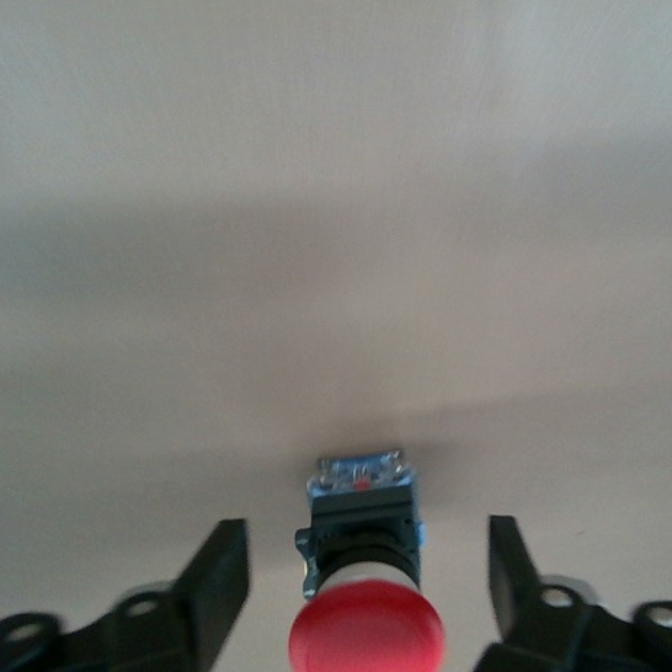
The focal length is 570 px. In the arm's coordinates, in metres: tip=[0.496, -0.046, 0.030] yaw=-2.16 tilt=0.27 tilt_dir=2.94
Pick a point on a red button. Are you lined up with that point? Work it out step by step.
Red button: at (367, 634)
Going straight down, the gripper lands at: (369, 542)
Offset right in the picture ≈ -0.002 m
Offset up in the picture ≈ -0.006 m
Picture right, in the arm's axes = (cos(yaw), sin(yaw)) = (cos(-2.16), sin(-2.16)) = (-0.556, -0.831)
Picture up, in the arm's axes = (-sin(yaw), cos(yaw)) = (0.831, -0.556)
Move = offset right * picture right + offset up * picture up = -0.002 * (-0.556, -0.831) + (-0.006) * (0.831, -0.556) = (-0.004, 0.005) m
New position = tip + move = (0.496, -0.046) + (-0.004, 0.005) = (0.492, -0.041) m
Length of the move = sqrt((-0.004)^2 + 0.005^2) = 0.006 m
Lined up (within 0.02 m)? 0.006 < 0.02, so yes
